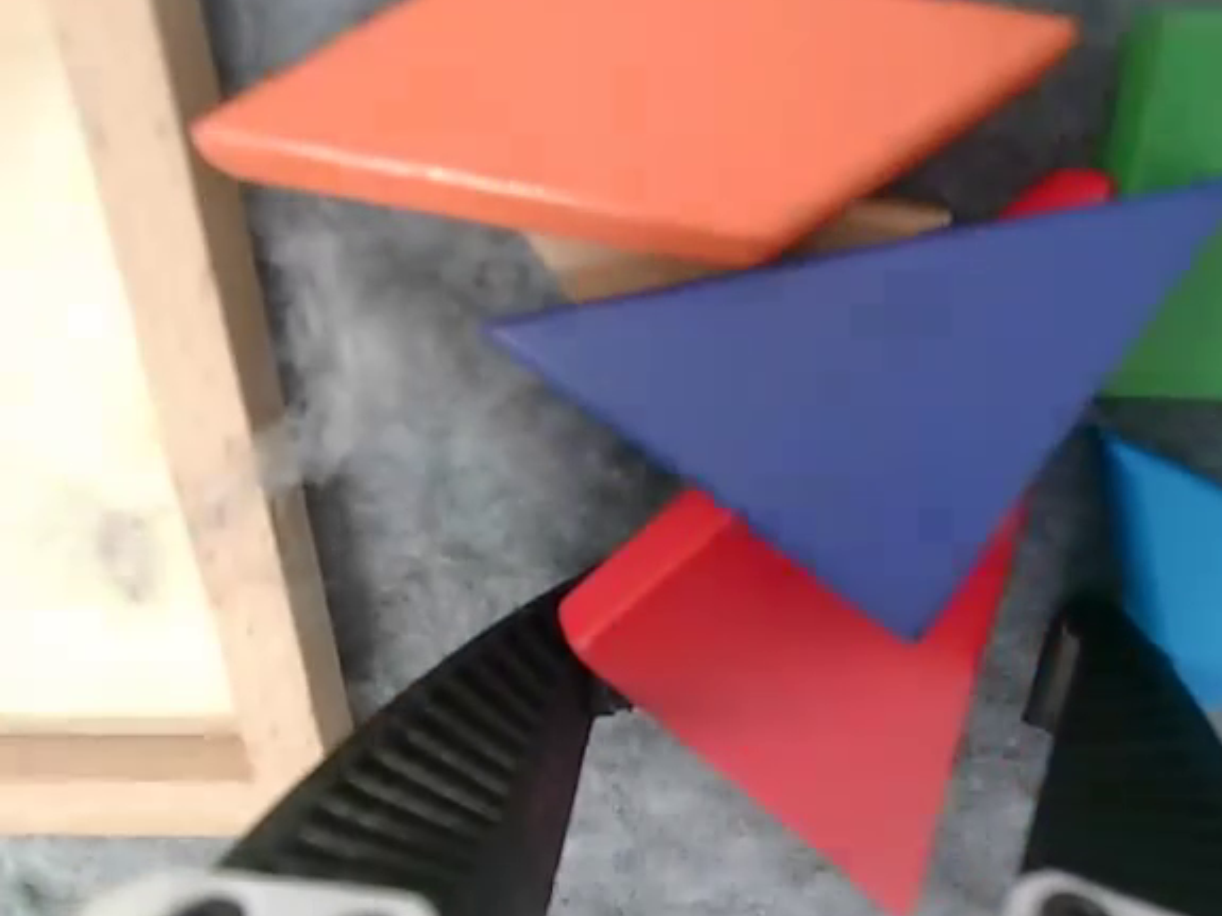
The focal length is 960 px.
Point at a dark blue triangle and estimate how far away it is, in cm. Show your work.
Position in the image: (872, 398)
Opposite edges: (862, 250), (934, 613)
Span in the image = √((934 - 862)² + (613 - 250)²) = 370 px
Actual span ≈ 3.1 cm
Distance = focal length × actual span / span in the image = 960 × 3.1 / 370 = 8.0 cm
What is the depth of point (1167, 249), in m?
0.080
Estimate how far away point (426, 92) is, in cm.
8.0
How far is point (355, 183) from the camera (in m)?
0.080
